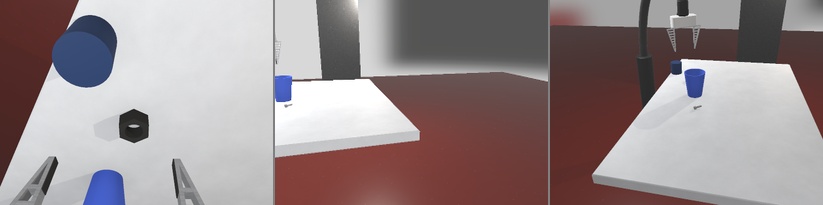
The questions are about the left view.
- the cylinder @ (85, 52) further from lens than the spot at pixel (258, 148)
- no
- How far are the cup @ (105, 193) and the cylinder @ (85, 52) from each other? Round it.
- I get 23 cm.
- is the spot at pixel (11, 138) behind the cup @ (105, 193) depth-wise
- yes
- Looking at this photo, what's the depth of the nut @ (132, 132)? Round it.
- Roughly 28 cm from the viewpoint.
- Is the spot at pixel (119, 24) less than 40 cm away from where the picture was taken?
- yes
